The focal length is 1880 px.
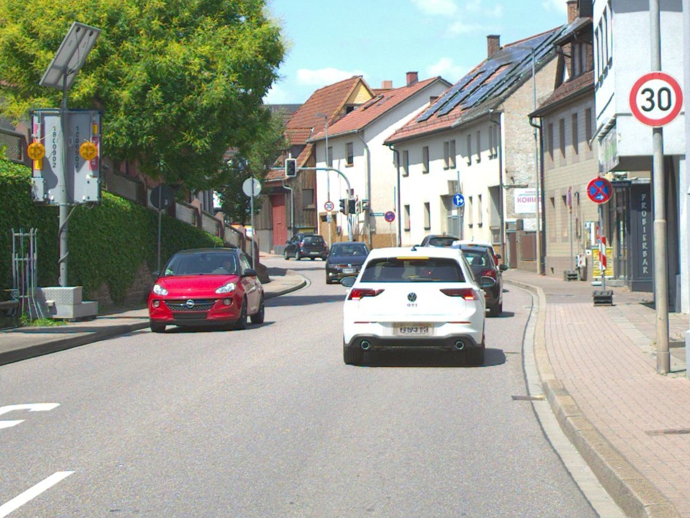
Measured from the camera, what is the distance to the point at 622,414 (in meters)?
15.2

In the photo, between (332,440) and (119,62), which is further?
(119,62)

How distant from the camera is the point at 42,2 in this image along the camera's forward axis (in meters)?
46.2

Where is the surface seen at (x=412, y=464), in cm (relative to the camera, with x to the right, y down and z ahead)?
(47, 142, 1306)

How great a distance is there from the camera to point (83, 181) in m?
36.7

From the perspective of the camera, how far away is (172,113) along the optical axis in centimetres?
4482

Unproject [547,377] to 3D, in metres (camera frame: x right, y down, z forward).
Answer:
(2.24, 1.31, 20.82)

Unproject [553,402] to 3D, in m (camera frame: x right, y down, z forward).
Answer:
(1.98, 1.35, 17.80)

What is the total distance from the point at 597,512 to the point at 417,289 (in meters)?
11.6

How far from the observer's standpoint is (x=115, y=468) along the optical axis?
41.9 ft

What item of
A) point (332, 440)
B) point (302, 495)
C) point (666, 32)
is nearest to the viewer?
point (302, 495)

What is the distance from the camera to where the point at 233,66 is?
45560 mm

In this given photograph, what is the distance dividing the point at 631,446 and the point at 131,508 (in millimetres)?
3861

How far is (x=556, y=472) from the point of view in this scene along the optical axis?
41.8ft

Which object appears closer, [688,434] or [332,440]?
[688,434]

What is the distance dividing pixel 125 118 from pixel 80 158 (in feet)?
28.6

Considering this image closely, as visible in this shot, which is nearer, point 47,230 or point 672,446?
point 672,446

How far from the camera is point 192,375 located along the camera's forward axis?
21822 millimetres

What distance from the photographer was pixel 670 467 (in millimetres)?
11731

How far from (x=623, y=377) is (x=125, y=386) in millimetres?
5363

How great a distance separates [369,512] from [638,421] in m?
4.34

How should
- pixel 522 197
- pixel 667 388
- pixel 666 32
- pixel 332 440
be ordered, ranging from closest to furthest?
pixel 332 440 < pixel 667 388 < pixel 666 32 < pixel 522 197

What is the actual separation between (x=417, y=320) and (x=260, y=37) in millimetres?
25206
